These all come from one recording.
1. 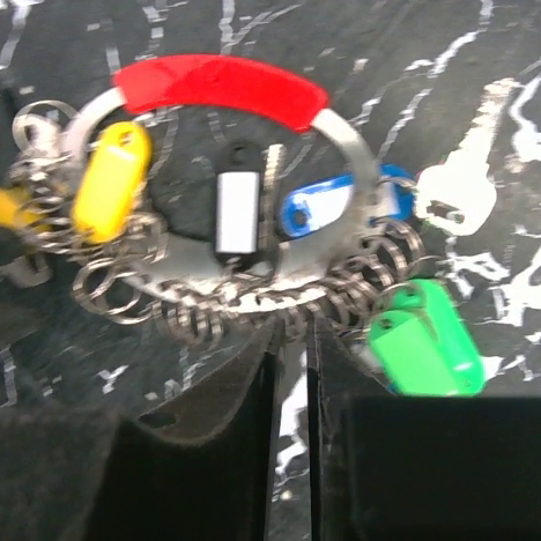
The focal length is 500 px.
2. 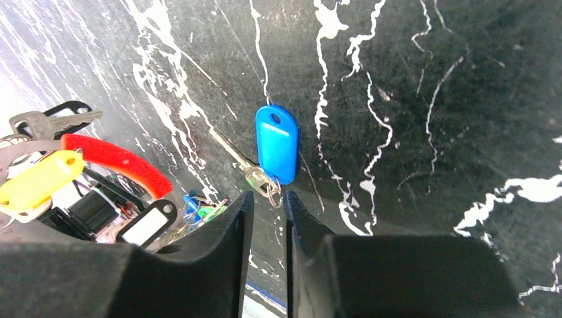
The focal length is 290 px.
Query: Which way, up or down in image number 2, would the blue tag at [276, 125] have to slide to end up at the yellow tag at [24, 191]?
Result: Down.
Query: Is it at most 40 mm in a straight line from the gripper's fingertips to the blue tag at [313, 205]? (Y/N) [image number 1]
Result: N.
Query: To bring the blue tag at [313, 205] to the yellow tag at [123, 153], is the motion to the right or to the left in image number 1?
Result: Left.
